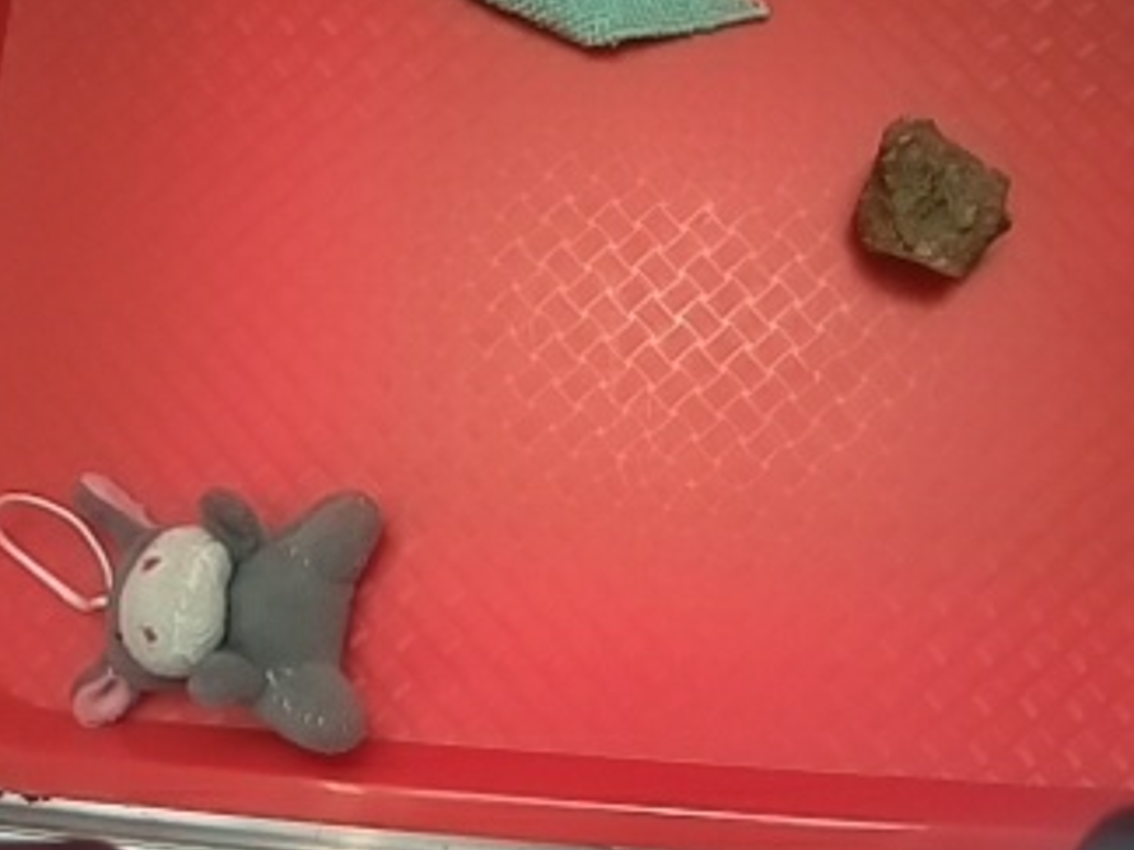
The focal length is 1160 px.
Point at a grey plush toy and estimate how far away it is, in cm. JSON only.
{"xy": [225, 606], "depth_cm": 26.7}
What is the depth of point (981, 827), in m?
0.269
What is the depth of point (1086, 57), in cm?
29.7
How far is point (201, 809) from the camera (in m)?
0.279
